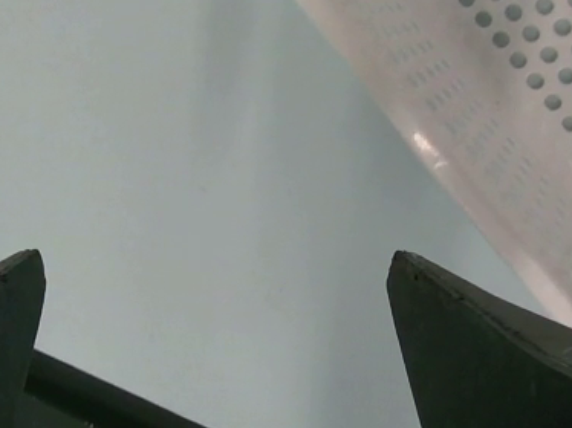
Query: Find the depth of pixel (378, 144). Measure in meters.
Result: 0.311 meters or so.
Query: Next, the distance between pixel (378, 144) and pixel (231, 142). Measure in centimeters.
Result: Best guess: 8.4 centimeters.
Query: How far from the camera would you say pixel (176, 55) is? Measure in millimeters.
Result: 339 millimeters or so.
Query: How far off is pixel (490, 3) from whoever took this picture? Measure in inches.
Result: Close to 10.8 inches.
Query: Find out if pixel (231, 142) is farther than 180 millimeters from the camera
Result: Yes.
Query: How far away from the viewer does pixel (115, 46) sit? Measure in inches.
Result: Approximately 13.9 inches.
